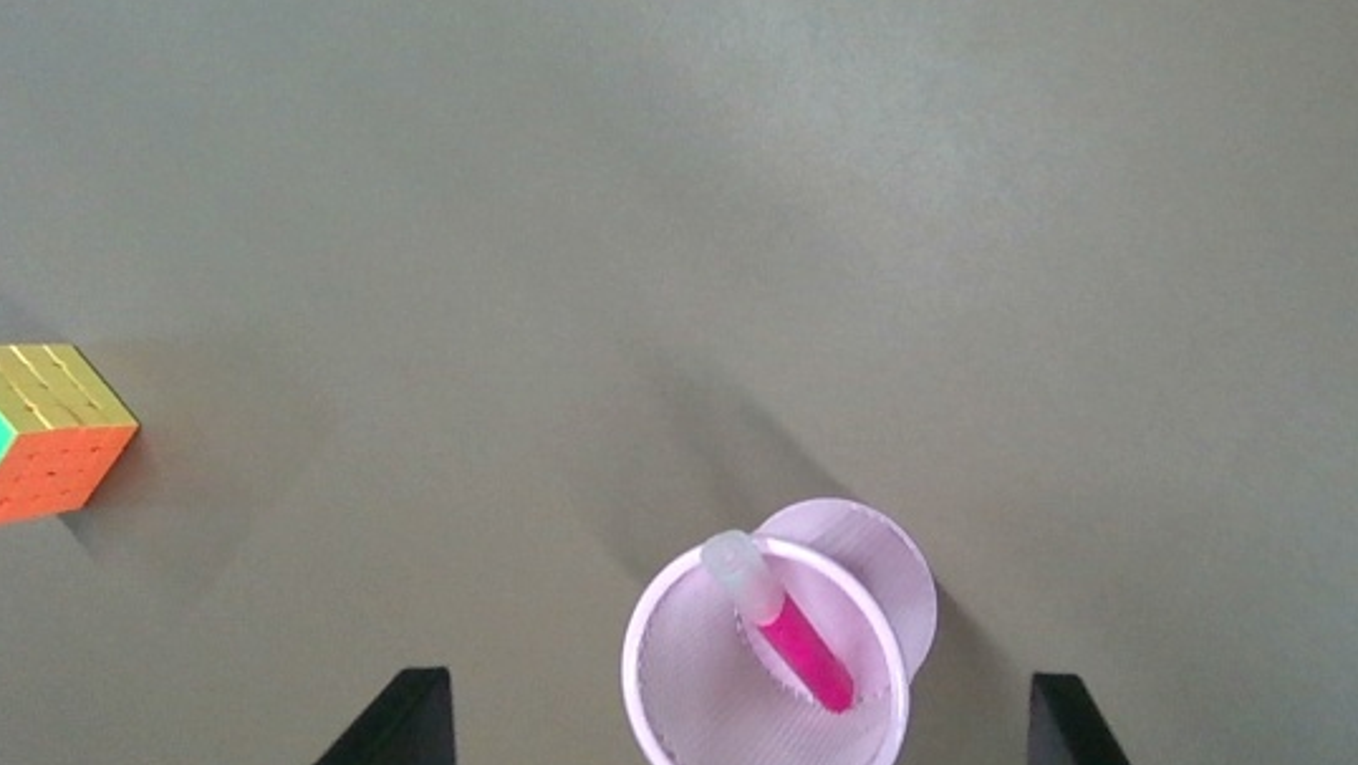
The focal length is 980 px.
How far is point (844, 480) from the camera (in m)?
0.37
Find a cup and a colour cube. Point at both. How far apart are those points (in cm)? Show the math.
Cup: pixel (708, 718), depth ≈ 33.2 cm
Colour cube: pixel (51, 427), depth ≈ 43.2 cm
Difference across the image ≈ 31.6 cm
Depth difference = 43.2 - 33.2 = 10.0 cm
Straight-line distance = sqrt(difference across the image^2 + depth difference^2) = sqrt(31.6^2 + 10.0^2) = 33.1 cm
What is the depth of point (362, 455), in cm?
43.5
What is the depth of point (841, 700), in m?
0.36
